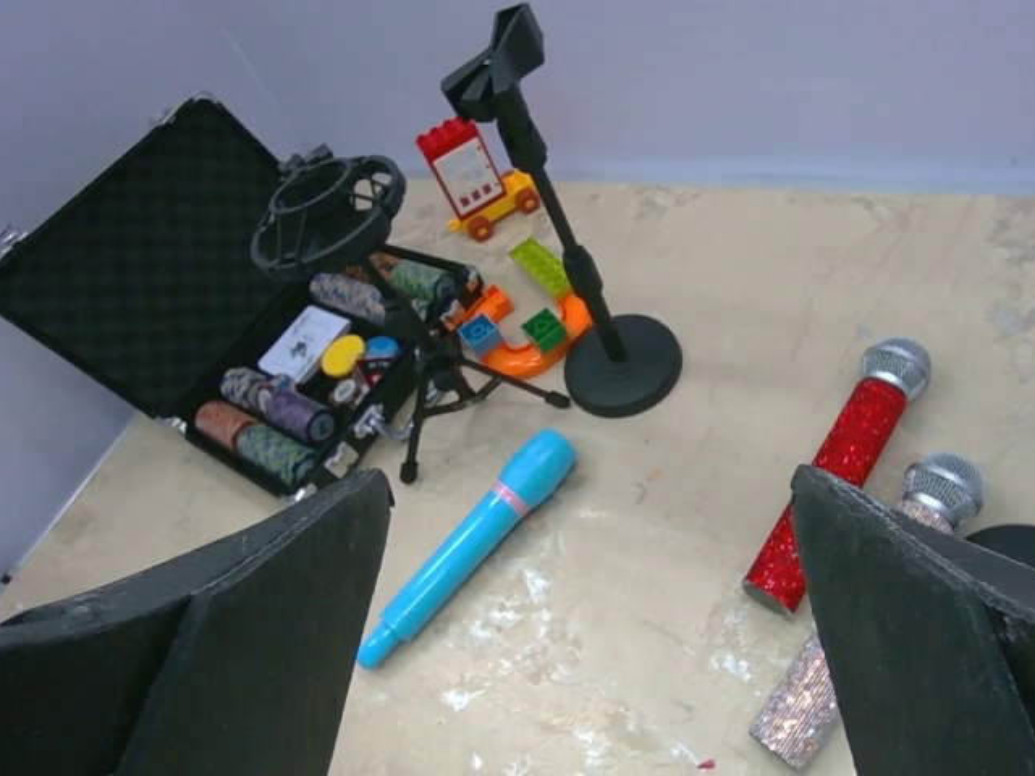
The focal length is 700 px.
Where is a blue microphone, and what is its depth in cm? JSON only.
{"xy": [537, 468], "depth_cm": 56.8}
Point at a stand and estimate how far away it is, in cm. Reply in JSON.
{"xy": [623, 364], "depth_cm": 63.5}
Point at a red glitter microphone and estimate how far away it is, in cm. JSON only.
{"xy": [895, 364], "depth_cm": 52.2}
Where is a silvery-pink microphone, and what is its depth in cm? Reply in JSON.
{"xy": [943, 480], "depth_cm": 45.9}
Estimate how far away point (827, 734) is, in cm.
42.1
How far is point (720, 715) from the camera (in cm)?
46.3
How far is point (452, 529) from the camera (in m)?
0.606
